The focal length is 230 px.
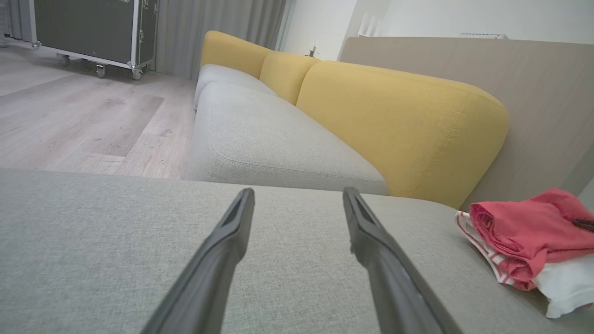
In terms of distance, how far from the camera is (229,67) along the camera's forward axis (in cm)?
239.7

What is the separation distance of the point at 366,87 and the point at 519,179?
617 millimetres

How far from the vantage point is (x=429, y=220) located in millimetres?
416

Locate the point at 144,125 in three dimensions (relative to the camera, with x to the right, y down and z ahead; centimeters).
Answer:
(-88.8, -29.9, 130.2)

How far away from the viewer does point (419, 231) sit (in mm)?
354

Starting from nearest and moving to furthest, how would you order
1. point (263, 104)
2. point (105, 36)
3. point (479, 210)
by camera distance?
point (479, 210)
point (263, 104)
point (105, 36)

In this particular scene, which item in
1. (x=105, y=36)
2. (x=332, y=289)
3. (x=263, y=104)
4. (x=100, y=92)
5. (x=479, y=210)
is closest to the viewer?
(x=332, y=289)

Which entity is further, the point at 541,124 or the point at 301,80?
the point at 301,80

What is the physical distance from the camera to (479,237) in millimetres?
330

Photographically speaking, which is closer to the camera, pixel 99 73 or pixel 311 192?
pixel 311 192

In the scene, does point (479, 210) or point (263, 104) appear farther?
point (263, 104)

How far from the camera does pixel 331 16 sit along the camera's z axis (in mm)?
1893

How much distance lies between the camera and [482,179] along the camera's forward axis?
0.79 meters

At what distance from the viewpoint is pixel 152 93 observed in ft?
6.35

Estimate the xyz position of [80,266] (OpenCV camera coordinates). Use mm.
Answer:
(-151, 63, 152)

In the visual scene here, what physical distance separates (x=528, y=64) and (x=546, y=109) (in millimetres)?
173

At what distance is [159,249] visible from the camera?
183 millimetres

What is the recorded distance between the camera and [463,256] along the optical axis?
326 mm

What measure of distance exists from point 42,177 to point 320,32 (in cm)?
228.7

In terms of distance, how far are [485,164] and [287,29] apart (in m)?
2.95

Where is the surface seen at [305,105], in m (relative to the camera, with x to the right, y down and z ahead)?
(0.055, -0.458, 1.448)

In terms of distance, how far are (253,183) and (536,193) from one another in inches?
32.55

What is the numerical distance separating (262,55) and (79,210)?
2.61 meters
